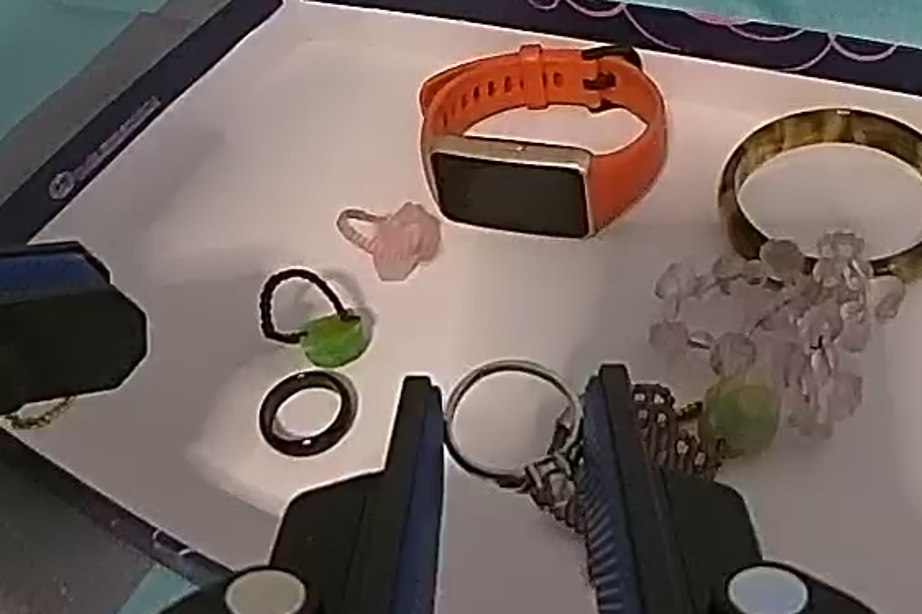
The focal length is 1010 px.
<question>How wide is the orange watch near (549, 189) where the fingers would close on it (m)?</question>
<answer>0.062 m.</answer>
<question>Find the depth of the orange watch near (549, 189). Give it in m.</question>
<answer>0.246 m.</answer>
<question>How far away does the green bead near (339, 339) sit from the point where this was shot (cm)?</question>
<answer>23.1 cm.</answer>
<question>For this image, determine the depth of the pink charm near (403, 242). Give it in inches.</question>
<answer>9.9 in.</answer>
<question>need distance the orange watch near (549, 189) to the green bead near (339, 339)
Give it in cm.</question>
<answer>6.2 cm.</answer>
